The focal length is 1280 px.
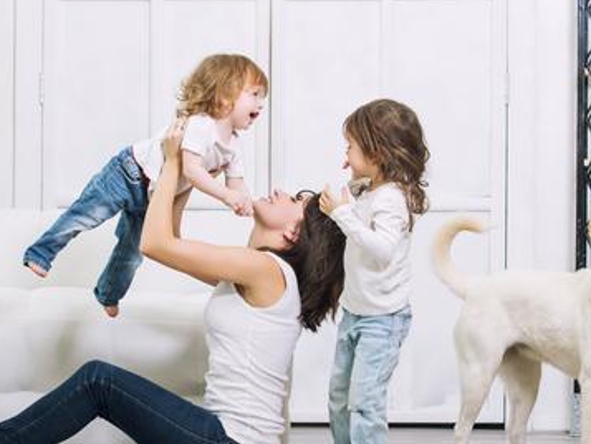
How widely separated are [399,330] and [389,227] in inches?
10.7

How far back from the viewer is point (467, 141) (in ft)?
15.8

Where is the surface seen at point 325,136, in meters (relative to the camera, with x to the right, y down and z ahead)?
(0.11, -0.32, 4.83)

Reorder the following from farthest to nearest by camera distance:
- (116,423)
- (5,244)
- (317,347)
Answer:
(317,347) > (5,244) > (116,423)

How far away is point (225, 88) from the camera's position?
3.12 meters

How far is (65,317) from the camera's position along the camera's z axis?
337 cm

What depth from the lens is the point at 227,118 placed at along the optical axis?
314 centimetres

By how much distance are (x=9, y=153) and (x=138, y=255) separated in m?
1.82

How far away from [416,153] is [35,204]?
2.13 meters

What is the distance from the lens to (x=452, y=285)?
3.45m

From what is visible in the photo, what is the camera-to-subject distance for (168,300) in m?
3.44

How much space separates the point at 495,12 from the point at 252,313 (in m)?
2.31

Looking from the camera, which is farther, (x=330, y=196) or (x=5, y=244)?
(x=5, y=244)

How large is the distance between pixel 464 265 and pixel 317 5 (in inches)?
44.1

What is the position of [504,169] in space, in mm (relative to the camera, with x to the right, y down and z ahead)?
(772, -193, 4802)

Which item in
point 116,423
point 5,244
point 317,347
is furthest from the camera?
point 317,347

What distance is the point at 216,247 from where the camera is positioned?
9.50 ft

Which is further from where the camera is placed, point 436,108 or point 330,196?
point 436,108

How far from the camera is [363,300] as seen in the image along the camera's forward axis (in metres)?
3.10

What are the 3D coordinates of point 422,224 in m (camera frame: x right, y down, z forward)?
(0.47, 0.01, 4.79)

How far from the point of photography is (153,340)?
3.36m

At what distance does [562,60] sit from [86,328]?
2.30 metres

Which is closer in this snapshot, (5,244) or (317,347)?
(5,244)
